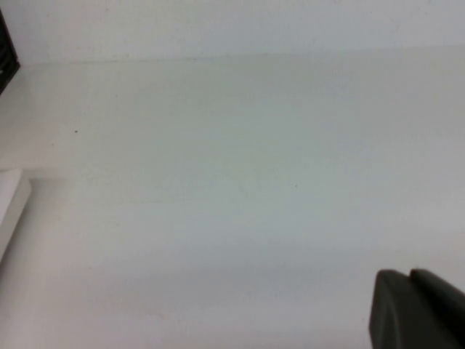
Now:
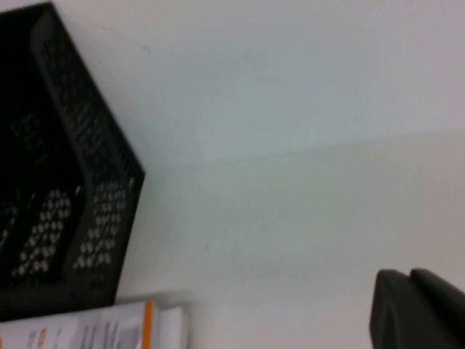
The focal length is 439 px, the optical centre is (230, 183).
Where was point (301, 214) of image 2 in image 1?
[199, 106]
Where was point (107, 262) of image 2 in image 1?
out of view
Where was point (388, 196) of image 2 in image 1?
[293, 96]
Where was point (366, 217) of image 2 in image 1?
[269, 112]
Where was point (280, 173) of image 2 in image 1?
[182, 73]
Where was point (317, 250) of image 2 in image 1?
[212, 135]
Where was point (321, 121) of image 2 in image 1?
[230, 21]
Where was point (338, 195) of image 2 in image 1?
[241, 93]
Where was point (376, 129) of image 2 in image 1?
[287, 41]
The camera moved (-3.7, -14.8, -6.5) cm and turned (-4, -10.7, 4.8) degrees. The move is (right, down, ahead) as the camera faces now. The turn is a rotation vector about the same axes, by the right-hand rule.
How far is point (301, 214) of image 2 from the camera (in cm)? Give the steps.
Same point in image 1: (199, 106)
Lens distortion: small
Corrected for the turn = (199, 106) rotated by (4, 10.7, -4.8) degrees = (274, 73)
Shift in y = 73 - 214 = -141 px
Pixels from centre = 73 - 183 = -110 px
Depth = (focal length × move down - pixels from centre × move ahead) / shift = (439 × (-14.8) - (-110) × (-6.5)) / (-141) = (-6497.2 - 715) / (-141) = -7212.2 / (-141) = 51.2 cm
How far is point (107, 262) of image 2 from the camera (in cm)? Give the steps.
Same point in image 1: out of view, so can't triangulate
Estimated depth ≈ 48.9 cm
